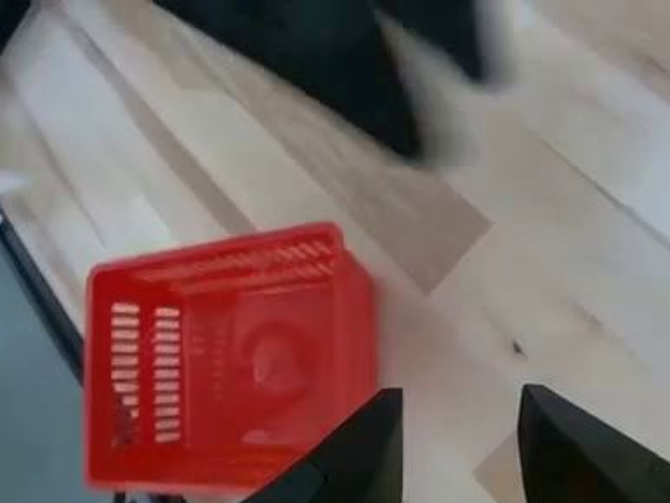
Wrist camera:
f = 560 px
(1) How far must the end effector move forward until its tips are level with the red basket at 231,321 (cm)? Roughly is fine. Don't use digits.
Solution: Twenty centimetres
